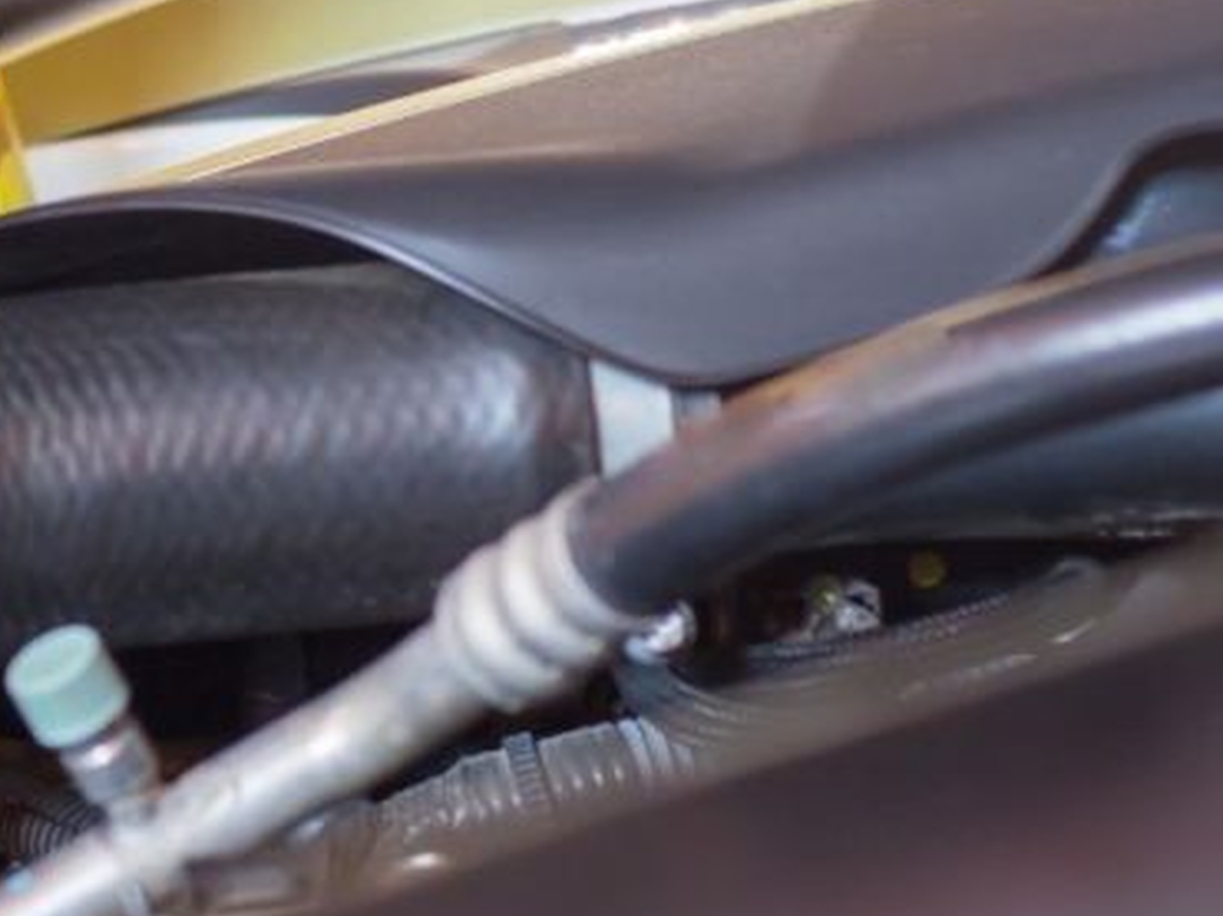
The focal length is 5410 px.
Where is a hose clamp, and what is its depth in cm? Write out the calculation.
Location: (527, 613)
Opposite edges: (484, 696), (590, 487)
Apparent span = √((590 - 484)² + (696 - 487)²) = 234 px
Real span ≈ 4.2 cm
Distance = focal length · real span / apparent span = 5410 · 4.2 / 234 = 97.1 cm
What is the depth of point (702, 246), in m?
1.077
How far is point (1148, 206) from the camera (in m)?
1.101
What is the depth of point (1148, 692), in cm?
83.5
